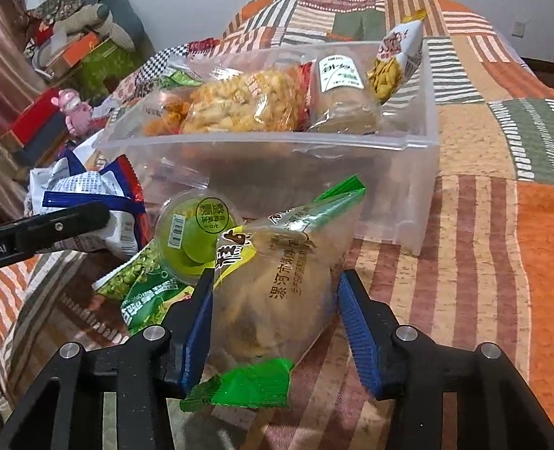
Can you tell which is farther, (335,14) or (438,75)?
(335,14)

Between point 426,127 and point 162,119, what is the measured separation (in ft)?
0.597

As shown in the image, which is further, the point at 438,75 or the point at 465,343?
the point at 438,75

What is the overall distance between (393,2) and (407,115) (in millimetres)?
462

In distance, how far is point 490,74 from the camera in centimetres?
27.3

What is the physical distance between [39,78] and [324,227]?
6.458ft

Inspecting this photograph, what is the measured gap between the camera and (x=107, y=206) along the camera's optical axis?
174 millimetres

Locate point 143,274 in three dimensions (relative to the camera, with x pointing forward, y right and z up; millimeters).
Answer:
(166, -81, -31)

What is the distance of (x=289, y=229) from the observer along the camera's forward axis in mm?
101

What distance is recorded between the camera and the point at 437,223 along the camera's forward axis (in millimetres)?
169

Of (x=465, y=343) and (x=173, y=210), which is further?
(x=173, y=210)

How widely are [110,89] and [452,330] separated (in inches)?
56.66

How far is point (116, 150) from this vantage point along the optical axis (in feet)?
0.641

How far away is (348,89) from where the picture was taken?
0.151m

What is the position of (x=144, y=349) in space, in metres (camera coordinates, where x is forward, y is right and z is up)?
(0.070, -0.036, -0.035)

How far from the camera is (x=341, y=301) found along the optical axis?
111 millimetres

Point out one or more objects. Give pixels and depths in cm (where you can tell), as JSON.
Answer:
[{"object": "patchwork bedspread", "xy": [548, 223]}, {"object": "green pea packet", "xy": [143, 286], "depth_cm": 16.3}, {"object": "green jelly cup", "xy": [191, 232], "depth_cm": 17.0}, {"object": "clear plastic bin", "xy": [286, 171]}]

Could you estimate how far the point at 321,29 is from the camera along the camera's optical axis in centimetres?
46.3
